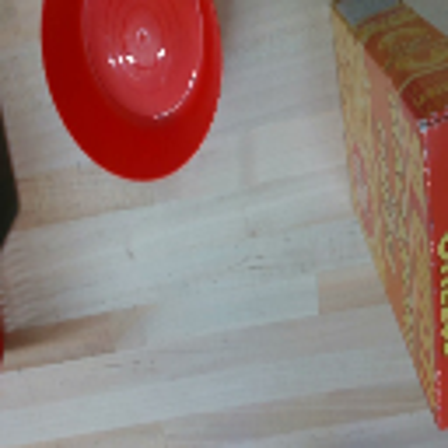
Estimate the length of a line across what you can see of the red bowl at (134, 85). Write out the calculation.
Real size ~ 11.5 cm
Opposite edges: (54, 91), (218, 91)
Size in the image = 218 - 54 = 164 px
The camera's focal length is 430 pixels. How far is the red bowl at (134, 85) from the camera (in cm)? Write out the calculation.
Depth = focal length * real size / size in the image = 430 * 11.5 / 164 = 30.2 cm
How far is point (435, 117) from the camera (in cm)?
17.5
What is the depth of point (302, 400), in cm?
44.5
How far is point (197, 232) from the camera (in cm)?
37.5
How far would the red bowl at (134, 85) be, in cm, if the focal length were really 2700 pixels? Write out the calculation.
Depth = focal length * real size / size in the image = 2700 * 11.5 / 164 = 189.3 cm
